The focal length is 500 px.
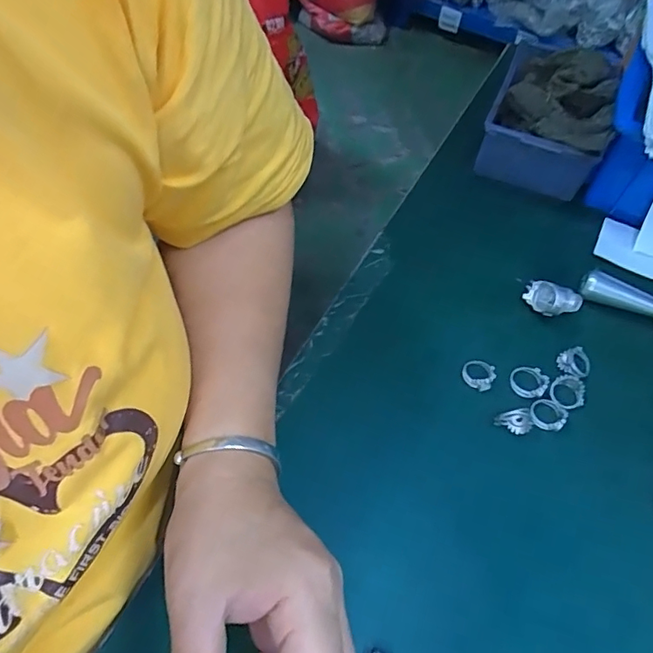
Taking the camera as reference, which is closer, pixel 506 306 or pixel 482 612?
pixel 482 612

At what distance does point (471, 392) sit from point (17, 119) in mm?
291

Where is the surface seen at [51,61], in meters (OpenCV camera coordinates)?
(-0.074, -0.071, 0.135)

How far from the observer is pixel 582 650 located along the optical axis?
270mm

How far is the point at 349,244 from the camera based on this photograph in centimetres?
131.2

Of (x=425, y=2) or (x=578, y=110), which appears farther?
(x=425, y=2)

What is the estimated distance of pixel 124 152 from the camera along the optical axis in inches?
6.63

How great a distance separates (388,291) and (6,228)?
0.922 feet

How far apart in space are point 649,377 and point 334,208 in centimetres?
116.8

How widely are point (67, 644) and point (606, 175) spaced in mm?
472

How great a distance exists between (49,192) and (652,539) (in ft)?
1.151

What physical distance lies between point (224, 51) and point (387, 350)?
0.727 ft

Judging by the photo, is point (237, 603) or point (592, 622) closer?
point (237, 603)

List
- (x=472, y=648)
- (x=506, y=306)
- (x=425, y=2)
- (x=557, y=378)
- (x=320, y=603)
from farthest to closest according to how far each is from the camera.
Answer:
(x=425, y=2) → (x=506, y=306) → (x=557, y=378) → (x=472, y=648) → (x=320, y=603)

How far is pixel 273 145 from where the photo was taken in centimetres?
24.4

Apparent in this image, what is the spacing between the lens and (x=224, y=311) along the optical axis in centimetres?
26.7

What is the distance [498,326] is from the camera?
1.216ft

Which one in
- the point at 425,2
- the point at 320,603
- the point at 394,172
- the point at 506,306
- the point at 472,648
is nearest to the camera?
the point at 320,603

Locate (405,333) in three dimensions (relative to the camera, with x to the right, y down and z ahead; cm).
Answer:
(5.7, 0.5, 36.4)

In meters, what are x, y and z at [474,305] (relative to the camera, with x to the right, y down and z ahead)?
(0.112, -0.016, 0.381)

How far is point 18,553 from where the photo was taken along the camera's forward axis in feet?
0.611

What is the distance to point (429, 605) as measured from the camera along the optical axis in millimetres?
276

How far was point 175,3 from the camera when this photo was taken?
0.162m
